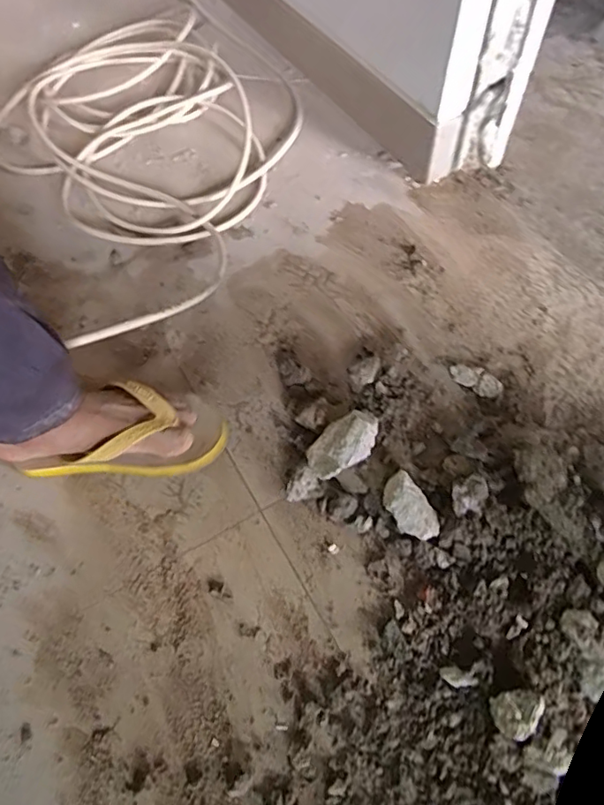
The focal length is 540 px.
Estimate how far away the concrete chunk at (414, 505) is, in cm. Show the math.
Opposite edges: (390, 477), (430, 539)
True size: about 7.3 cm
Size in the image = sqrt((430 - 390)^2 + (539 - 477)^2) = 74 px
Depth = focal length * true size / size in the image = 540 * 7.3 / 74 = 53.3 cm
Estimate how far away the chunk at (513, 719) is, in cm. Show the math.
Opposite edges: (489, 710), (544, 710)
True size: about 4.5 cm
Size in the image = 544 - 489 = 55 px
Depth = focal length * true size / size in the image = 540 * 4.5 / 55 = 44.2 cm
